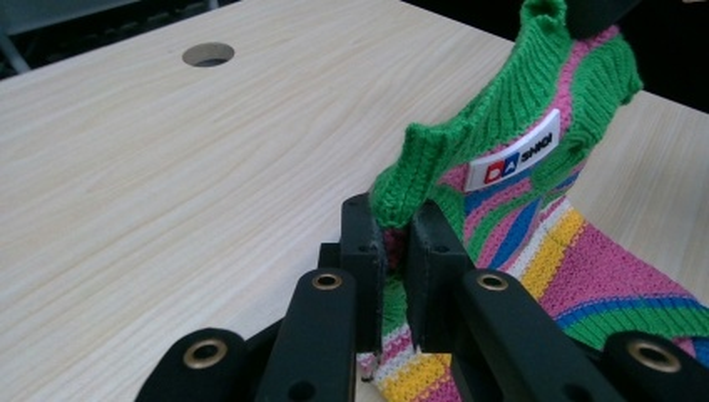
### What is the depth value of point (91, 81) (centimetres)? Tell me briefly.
Depth: 32.0 centimeters.

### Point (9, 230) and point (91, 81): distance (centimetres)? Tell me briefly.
Roughly 16.4 centimeters in a straight line.

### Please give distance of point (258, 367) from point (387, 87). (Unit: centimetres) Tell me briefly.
My estimate is 29.8 centimeters.

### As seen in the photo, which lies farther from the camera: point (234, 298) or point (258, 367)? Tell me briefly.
I think point (234, 298).

